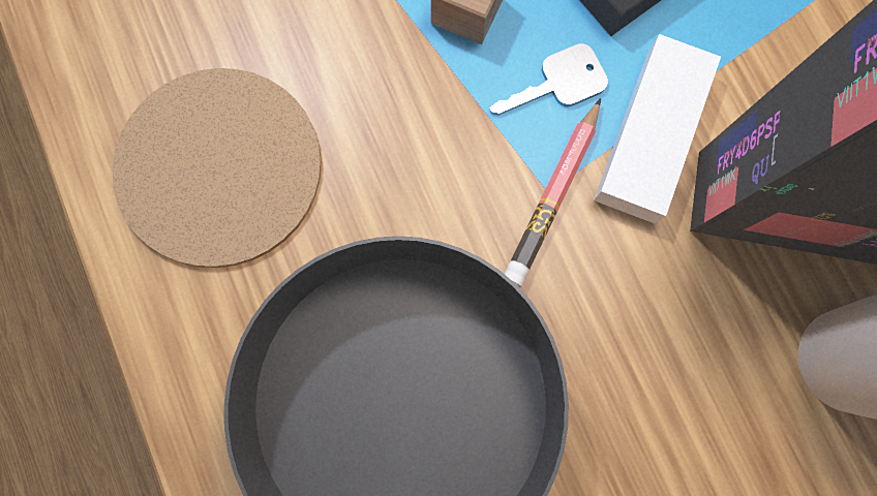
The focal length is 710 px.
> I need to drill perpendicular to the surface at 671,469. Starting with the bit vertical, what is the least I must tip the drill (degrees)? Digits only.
0
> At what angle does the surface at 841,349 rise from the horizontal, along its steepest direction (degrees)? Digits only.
86
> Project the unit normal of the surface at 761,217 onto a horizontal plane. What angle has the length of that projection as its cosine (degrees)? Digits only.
0
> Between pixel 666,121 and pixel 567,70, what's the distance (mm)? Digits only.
55
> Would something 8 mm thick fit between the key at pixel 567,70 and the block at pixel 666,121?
Yes.
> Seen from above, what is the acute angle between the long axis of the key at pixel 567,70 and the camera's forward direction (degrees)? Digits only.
62
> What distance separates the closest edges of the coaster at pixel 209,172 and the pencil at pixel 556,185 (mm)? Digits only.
97
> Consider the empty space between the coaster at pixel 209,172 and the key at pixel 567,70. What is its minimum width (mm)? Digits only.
85
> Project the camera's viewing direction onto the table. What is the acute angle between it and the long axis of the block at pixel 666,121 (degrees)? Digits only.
18
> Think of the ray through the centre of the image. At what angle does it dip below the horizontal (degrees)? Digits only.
79
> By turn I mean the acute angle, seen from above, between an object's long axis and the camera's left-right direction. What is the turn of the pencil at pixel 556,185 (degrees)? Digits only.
63
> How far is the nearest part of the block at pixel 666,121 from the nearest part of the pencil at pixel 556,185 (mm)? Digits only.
11
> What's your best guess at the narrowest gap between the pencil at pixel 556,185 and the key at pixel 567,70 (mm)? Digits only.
4
